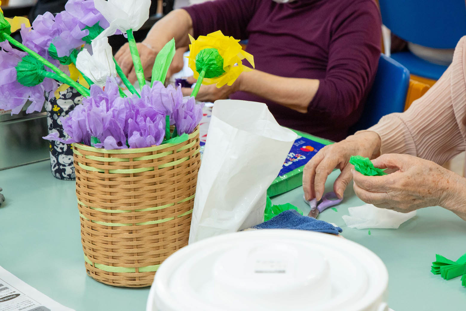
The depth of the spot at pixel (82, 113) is 33.0 inches.
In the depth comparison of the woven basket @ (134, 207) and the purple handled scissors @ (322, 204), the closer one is the woven basket.
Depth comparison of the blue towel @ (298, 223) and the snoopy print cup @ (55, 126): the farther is the snoopy print cup.
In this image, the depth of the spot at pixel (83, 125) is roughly 33.1 inches.
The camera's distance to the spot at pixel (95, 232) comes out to 35.0 inches.
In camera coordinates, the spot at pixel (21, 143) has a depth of 51.3 inches.
